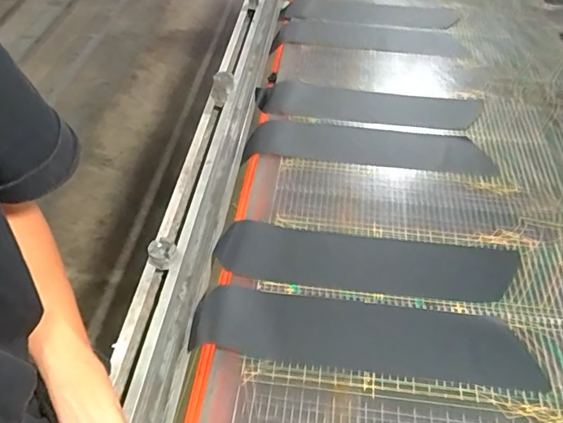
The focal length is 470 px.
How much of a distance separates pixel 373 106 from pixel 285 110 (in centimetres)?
18.8

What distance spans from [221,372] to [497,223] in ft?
1.71

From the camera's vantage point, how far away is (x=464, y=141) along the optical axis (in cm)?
92.3

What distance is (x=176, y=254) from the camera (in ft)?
2.21

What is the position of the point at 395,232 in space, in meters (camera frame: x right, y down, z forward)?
(0.187, 0.035, 0.762)

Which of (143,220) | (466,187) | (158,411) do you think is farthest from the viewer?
(143,220)

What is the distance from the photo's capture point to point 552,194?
82.5cm

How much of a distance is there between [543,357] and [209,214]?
53.9 centimetres

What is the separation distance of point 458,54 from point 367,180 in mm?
532

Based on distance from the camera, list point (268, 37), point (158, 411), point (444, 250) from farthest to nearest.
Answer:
1. point (268, 37)
2. point (444, 250)
3. point (158, 411)

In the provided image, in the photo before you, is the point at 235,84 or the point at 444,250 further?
the point at 235,84

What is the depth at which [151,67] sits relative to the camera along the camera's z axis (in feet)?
8.54

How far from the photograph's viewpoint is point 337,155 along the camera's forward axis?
90.9 cm

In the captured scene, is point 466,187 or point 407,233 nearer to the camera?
point 407,233

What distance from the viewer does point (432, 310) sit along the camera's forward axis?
0.66 meters

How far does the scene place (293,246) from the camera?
0.75m

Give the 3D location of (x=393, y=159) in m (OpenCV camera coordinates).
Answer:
(0.207, -0.096, 0.872)

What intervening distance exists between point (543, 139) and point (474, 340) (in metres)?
0.54

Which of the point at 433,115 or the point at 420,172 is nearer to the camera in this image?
the point at 420,172

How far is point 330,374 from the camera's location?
1.933 feet

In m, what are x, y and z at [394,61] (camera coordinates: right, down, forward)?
(0.257, -0.338, 1.079)

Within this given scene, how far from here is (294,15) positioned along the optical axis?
1280 millimetres

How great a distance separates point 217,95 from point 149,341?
0.52 metres
